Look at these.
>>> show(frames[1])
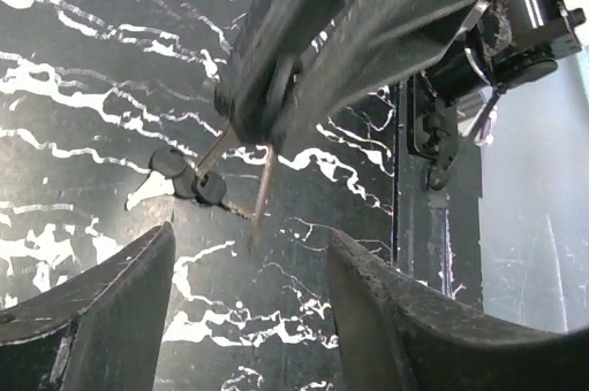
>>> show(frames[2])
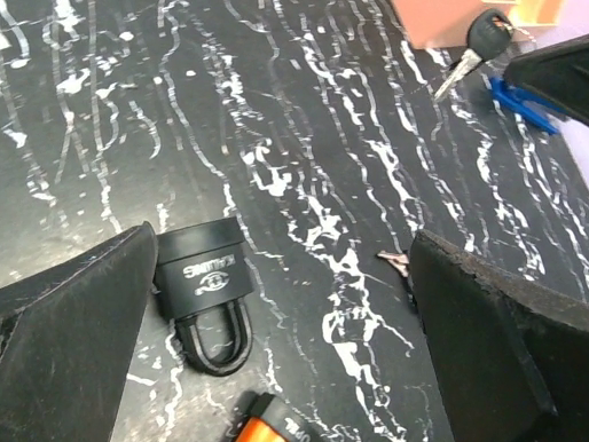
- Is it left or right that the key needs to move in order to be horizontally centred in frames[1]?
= right
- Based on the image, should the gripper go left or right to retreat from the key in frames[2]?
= left
